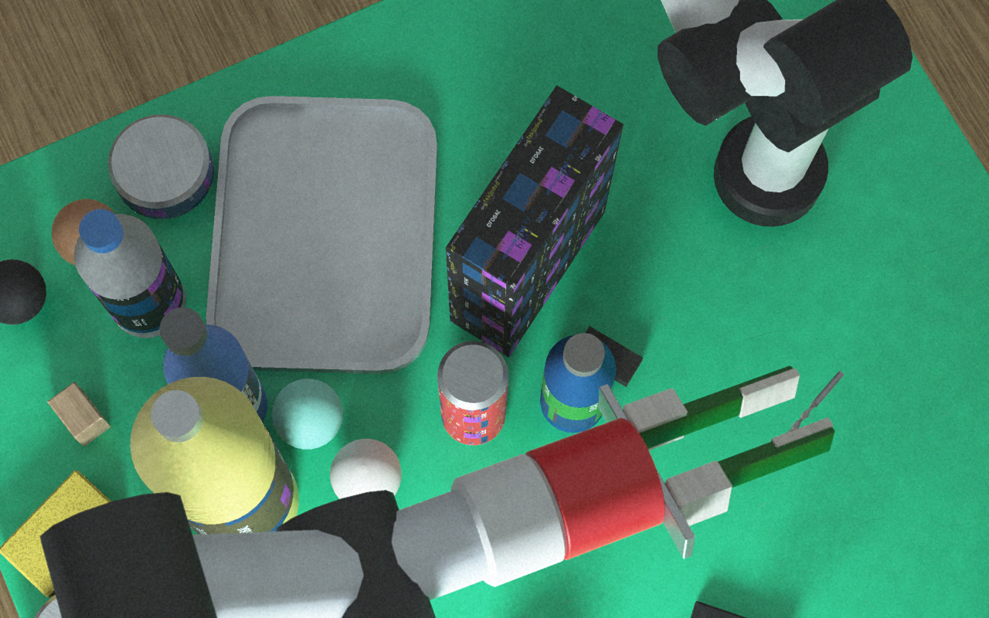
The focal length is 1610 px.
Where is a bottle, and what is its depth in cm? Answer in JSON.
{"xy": [213, 458], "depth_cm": 104.2}
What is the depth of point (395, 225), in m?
1.368
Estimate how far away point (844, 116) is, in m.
1.198
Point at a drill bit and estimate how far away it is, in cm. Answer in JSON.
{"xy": [817, 399], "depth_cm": 97.2}
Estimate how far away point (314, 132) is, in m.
1.392
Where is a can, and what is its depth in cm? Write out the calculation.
Pixel: (473, 392)
Endpoints: (439, 393), (507, 393)
Apparent span = 507 - 439 = 68 px
Real span ≈ 5.0 cm
Distance from the camera = focal length * real span / apparent span = 1610 * 5.0 / 68 = 118.4 cm
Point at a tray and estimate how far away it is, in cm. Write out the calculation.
Pixel: (324, 233)
Endpoints: (316, 372), (327, 97)
Apparent span = sqrt((327 - 316)^2 + (372 - 97)^2) = 275 px
Real span ≈ 24.5 cm
Distance from the camera = focal length * real span / apparent span = 1610 * 24.5 / 275 = 143.4 cm
